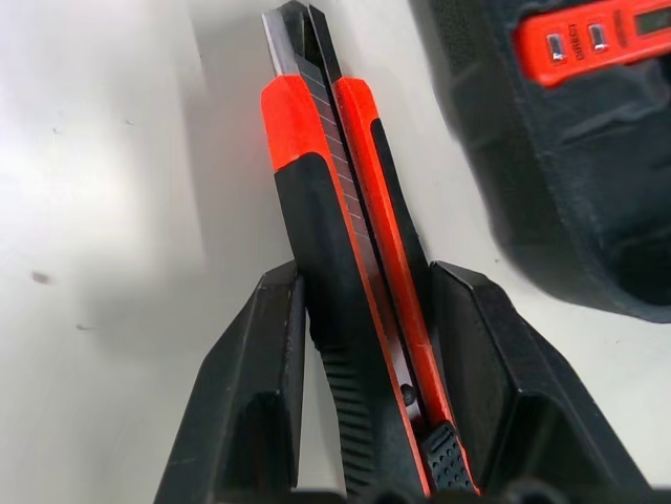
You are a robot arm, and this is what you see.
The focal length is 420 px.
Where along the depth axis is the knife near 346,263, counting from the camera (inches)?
about 3.3 inches

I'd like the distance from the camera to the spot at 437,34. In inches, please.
about 4.5 inches

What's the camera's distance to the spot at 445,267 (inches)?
about 3.7 inches

